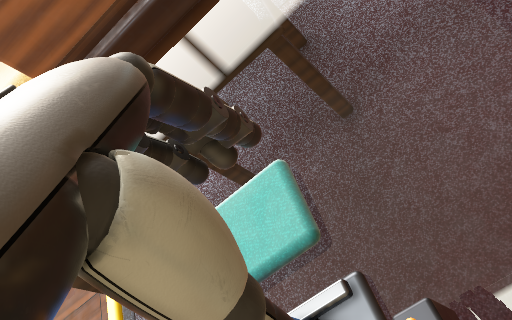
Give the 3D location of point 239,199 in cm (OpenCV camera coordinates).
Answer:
(-1.5, 3.6, 40.7)

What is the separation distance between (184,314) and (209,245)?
1.4 centimetres

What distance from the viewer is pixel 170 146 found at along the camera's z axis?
0.582 ft

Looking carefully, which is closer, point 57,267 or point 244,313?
point 57,267

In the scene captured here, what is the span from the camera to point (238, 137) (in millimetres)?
170

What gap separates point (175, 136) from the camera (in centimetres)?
17.2

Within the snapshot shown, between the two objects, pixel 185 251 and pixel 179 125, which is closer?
pixel 185 251

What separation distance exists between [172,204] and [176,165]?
0.336 ft

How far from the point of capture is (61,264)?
0.209 feet

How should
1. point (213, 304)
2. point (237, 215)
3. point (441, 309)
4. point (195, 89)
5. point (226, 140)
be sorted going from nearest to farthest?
point (213, 304) → point (195, 89) → point (226, 140) → point (441, 309) → point (237, 215)

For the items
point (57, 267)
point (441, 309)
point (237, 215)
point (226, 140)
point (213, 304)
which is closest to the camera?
point (57, 267)

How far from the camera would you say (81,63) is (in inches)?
3.88

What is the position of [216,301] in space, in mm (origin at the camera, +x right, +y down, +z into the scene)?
(-7, 27, 86)

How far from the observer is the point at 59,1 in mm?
806

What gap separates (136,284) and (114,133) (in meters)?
0.029

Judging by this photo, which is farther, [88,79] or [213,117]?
[213,117]

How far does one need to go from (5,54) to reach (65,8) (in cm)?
14.8

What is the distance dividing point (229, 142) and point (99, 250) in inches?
3.93

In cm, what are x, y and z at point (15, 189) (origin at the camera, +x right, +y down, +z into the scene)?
(-3.3, 0.4, 6.2)

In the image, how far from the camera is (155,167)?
82 mm

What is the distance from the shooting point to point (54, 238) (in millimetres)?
63

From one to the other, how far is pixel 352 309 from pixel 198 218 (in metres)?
0.256

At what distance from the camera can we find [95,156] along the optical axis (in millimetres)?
79
